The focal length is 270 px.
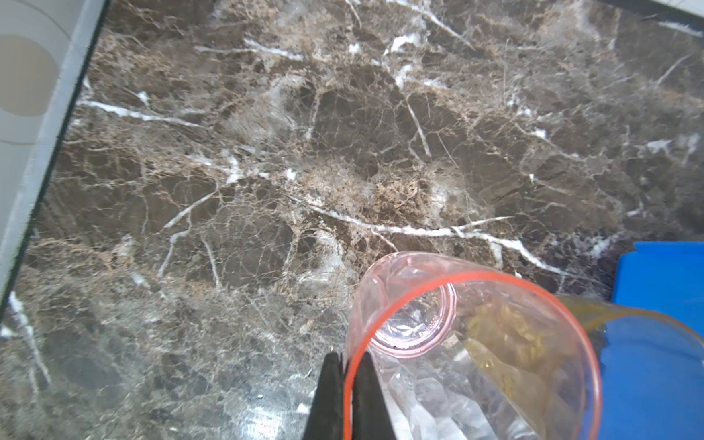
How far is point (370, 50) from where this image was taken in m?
0.212

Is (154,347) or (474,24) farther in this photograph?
(474,24)

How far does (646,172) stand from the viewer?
21.9cm

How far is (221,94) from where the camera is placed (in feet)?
0.672

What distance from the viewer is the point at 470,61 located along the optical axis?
8.47 inches

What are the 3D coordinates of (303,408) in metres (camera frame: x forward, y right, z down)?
(0.200, -0.036, 0.129)

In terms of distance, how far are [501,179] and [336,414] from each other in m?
0.203

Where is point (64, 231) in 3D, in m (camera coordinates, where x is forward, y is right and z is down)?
(0.196, -0.214, 0.008)

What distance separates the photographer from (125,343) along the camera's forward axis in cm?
19.5

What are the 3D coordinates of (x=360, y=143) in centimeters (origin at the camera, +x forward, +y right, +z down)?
(20.9, 0.6, -5.5)

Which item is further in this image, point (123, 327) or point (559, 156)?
point (559, 156)

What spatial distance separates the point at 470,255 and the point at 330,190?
0.117 meters

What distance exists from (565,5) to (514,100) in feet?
0.286

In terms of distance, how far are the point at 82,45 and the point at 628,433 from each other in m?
0.514

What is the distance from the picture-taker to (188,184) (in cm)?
20.1

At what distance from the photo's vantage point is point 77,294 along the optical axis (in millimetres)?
195

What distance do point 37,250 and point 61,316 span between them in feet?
0.163

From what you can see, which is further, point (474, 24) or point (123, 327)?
point (474, 24)

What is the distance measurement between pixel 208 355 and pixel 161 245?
8.4 centimetres

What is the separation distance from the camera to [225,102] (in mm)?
205

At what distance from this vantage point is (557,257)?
0.699 ft
